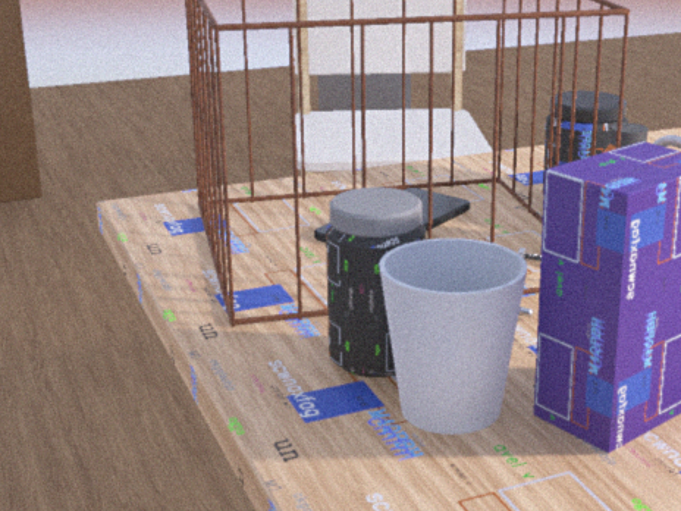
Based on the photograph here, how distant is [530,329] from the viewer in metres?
0.828

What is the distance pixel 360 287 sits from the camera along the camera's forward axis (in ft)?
2.419

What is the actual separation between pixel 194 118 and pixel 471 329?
0.481 m

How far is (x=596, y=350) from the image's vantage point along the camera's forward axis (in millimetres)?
656

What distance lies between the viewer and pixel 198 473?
2.206m

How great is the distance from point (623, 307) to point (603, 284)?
0.055ft

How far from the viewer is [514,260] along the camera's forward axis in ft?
2.298

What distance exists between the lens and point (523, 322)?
84.0 cm

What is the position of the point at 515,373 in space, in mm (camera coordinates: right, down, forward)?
(117, 79, 766)

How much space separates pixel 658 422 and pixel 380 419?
0.170 meters

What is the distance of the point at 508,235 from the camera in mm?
1006

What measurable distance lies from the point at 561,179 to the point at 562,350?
105 mm

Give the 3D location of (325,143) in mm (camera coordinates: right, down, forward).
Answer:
(-35, -254, 2617)

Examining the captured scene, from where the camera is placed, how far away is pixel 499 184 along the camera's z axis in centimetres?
114.0
